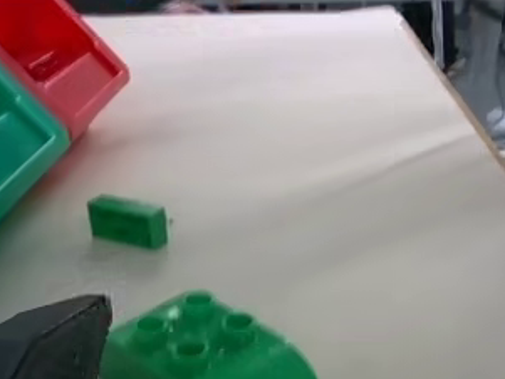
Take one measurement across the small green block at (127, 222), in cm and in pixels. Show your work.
Actual span ≈ 1.7 cm
Opposite edges: (122, 243), (132, 202)
Apparent span = √((132 − 122)² + (243 − 202)²) = 42 px
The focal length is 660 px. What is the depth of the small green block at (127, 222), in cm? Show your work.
Distance from the camera = focal length × actual span / apparent span = 660 × 1.7 / 42 = 26.7 cm
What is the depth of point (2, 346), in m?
0.075
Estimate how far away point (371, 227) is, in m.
0.271
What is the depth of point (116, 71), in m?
0.382
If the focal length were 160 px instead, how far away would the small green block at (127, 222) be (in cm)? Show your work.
Distance from the camera = focal length × actual span / apparent span = 160 × 1.7 / 42 = 6.5 cm
